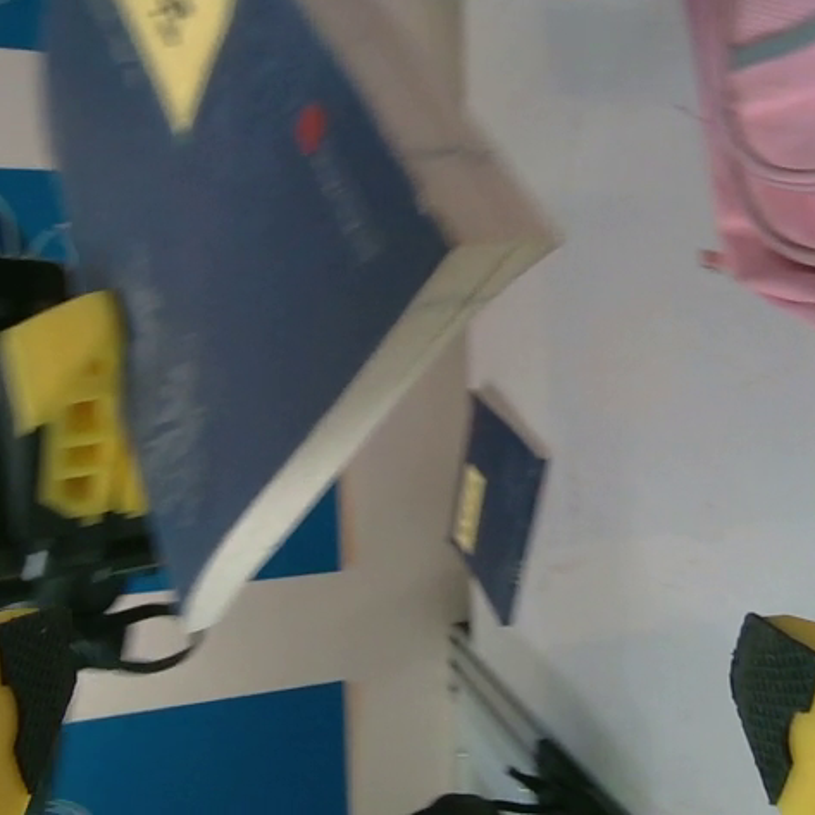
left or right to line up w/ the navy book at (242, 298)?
left
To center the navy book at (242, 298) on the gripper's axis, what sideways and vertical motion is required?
left: 28 mm, then up: 35 mm
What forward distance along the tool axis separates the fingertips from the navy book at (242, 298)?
45 mm
